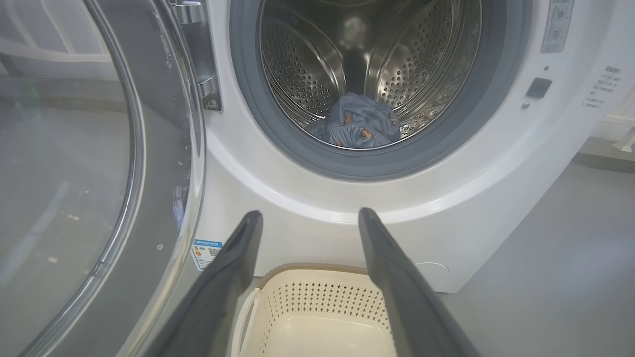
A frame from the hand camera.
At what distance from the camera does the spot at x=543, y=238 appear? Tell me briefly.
Depth: 71.2 centimetres.
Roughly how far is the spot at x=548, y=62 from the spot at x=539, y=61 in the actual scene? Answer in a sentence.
My estimate is 1.1 centimetres.
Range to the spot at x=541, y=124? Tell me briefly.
Close to 29.0 centimetres.
